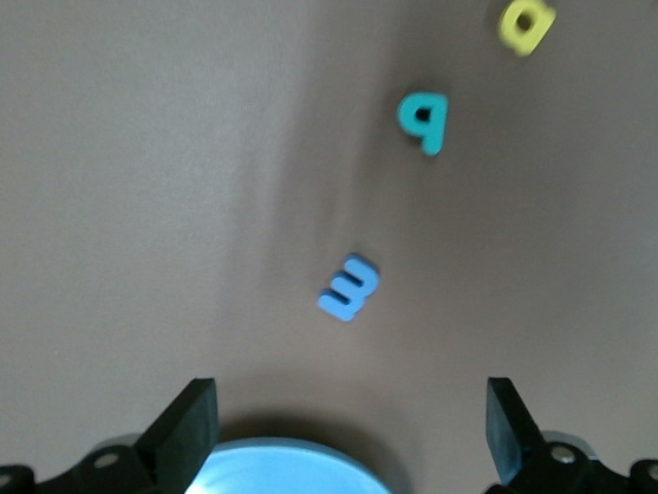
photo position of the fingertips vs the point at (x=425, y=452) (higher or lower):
Higher.
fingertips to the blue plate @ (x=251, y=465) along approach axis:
0.118 m.
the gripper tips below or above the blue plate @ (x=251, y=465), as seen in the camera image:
Above.
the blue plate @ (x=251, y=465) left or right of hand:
Left.
